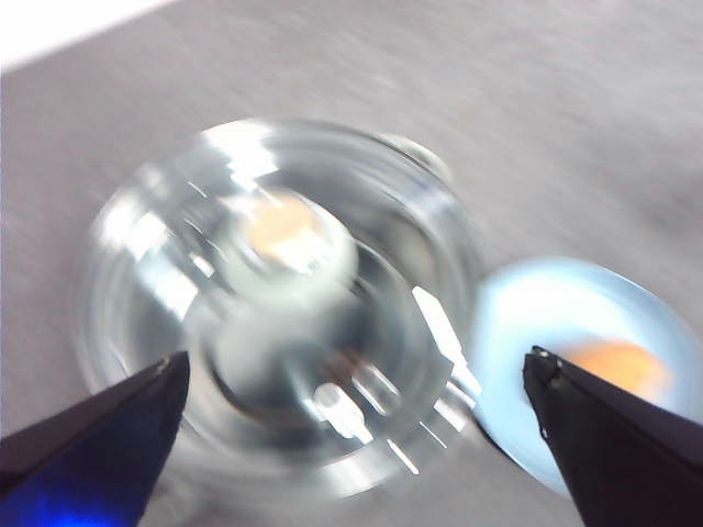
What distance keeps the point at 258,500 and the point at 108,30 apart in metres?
0.58

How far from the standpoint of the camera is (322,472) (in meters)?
0.26

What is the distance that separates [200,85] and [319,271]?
389mm

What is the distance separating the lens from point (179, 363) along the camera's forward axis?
12.2cm

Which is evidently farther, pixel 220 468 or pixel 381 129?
pixel 381 129

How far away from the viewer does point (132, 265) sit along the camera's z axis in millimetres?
311

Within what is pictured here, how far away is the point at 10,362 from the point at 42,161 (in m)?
0.21

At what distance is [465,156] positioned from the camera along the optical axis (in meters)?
0.54

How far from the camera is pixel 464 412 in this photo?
301 mm

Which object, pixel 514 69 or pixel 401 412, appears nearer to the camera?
pixel 401 412

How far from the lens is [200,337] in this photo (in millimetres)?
373

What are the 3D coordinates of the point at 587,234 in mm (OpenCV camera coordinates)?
(225, -29, 496)

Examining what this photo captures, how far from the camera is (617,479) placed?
0.10 metres

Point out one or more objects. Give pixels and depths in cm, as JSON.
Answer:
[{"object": "lid", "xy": [276, 298], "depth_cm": 26.6}]

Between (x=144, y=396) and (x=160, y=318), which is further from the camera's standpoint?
(x=160, y=318)

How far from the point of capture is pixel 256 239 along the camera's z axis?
0.834ft

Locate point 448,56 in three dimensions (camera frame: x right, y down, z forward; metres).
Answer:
(0.108, -0.251, 0.605)

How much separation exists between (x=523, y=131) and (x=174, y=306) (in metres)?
0.41
